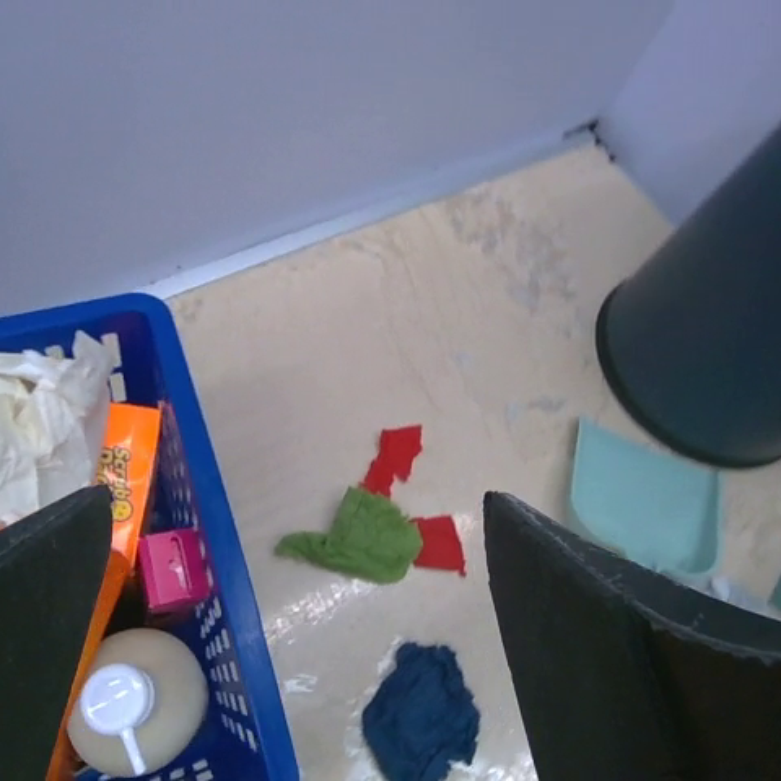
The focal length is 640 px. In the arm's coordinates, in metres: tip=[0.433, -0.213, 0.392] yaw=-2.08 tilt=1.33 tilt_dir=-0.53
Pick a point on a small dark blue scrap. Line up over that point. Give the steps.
Small dark blue scrap: at (422, 716)
Spot straight below the gripper: (263, 657)
Error right in the picture ≈ 0.118 m
Error up in the picture ≈ -0.042 m
Picture right, in the arm's axes = (cos(yaw), sin(yaw)) = (cos(-2.08), sin(-2.08)) = (-0.487, -0.873)
Picture up, in the arm's axes = (-sin(yaw), cos(yaw)) = (0.873, -0.487)
Move = error right · picture right + error up · picture up = 0.118 · (-0.487, -0.873) + (-0.042) · (0.873, -0.487) = (-0.094, -0.083) m
Goal = tip + move = (0.433, -0.213) + (-0.094, -0.083) = (0.339, -0.296) m
Length of the move = √((-0.094)² + (-0.083)²) = 0.125 m
Lined up to begin with (within 0.02 m)? 0.125 ≥ 0.02, so no
